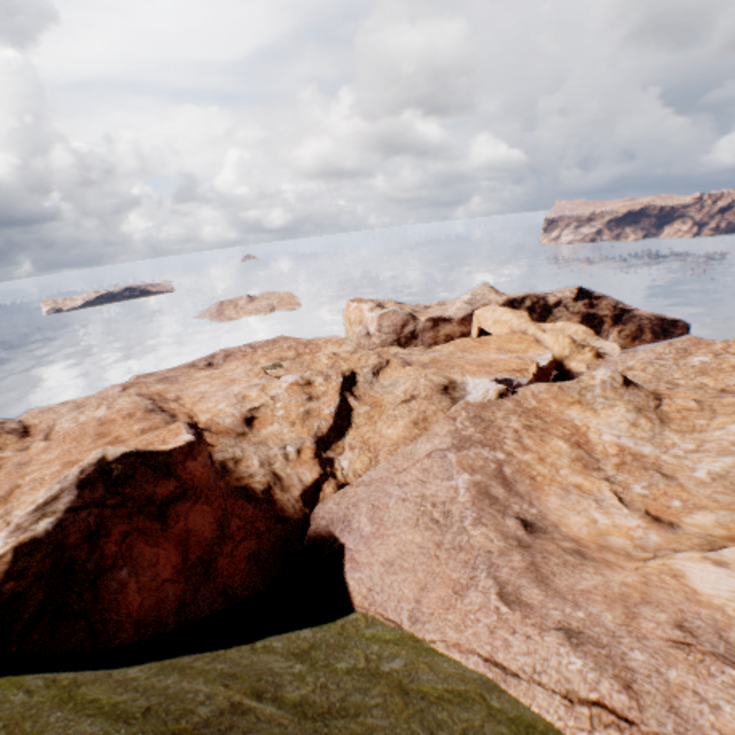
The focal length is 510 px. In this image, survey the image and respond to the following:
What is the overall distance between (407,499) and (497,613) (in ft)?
34.0

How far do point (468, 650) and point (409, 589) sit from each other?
16.1 ft

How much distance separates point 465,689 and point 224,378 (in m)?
42.0

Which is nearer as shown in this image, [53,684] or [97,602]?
[53,684]

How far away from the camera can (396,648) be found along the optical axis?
19.2 meters

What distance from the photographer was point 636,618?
18148 millimetres

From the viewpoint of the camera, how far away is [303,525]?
30185 mm

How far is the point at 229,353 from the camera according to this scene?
70.2 m

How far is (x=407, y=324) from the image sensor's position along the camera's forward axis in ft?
244

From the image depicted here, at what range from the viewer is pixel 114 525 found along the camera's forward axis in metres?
18.6

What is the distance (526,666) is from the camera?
56.5 feet

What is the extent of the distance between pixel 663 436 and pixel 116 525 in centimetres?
3183

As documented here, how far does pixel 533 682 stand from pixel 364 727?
6.35 meters

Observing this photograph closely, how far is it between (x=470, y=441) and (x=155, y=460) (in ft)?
59.6

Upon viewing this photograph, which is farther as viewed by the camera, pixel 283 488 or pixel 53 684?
pixel 283 488

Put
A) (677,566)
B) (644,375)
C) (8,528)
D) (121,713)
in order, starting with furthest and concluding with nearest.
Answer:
(644,375) → (677,566) → (8,528) → (121,713)

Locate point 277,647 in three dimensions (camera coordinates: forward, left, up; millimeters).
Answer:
(18275, 3277, -10079)

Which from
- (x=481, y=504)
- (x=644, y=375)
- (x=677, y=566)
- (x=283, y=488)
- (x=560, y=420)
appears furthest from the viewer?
(x=644, y=375)

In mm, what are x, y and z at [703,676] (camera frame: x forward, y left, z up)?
(15763, -9872, -9153)

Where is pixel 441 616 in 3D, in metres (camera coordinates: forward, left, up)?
(20.73, -2.89, -10.00)

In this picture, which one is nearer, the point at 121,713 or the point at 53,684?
the point at 121,713

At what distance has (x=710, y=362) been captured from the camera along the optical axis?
4552 centimetres

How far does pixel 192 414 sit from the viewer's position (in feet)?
139
